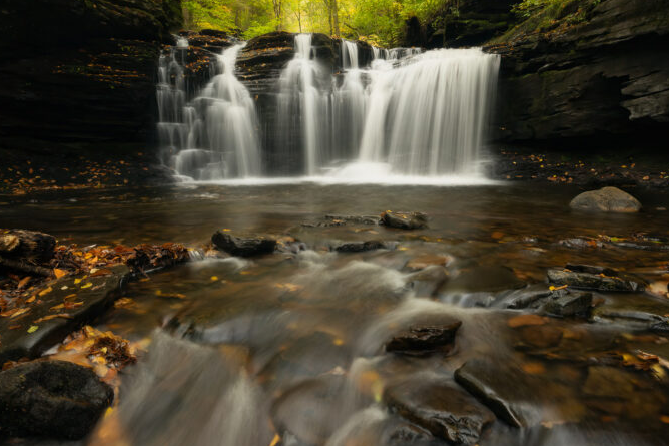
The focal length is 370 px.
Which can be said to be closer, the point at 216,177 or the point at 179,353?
the point at 179,353

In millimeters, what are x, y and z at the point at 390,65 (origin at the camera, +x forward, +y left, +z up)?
(15040, -2248, 6250)

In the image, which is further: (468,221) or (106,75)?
(106,75)

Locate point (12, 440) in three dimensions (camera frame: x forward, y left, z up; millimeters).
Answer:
(2063, 1740, -1181)

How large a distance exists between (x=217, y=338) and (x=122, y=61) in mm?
12476

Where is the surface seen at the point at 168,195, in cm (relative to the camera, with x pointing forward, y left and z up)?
(1034, 447, 72)

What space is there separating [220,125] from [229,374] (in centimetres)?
1254

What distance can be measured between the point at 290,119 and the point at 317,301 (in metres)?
11.7

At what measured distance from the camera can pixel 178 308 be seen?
3449 millimetres

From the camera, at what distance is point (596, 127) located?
10.3 meters

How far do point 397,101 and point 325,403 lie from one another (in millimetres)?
13123

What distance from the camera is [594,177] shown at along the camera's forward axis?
413 inches

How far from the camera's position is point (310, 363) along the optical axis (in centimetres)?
275

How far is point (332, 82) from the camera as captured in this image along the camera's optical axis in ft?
47.7

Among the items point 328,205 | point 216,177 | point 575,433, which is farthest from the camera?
point 216,177

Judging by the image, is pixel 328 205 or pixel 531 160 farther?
pixel 531 160

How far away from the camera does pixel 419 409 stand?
213 centimetres

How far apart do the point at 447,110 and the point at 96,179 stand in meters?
11.6

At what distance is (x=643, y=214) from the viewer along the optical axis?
685cm

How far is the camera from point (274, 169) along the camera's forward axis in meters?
14.4

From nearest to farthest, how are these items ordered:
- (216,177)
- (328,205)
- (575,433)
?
(575,433) < (328,205) < (216,177)

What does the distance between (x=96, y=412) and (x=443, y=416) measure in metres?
2.02

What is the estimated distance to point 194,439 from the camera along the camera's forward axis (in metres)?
2.24
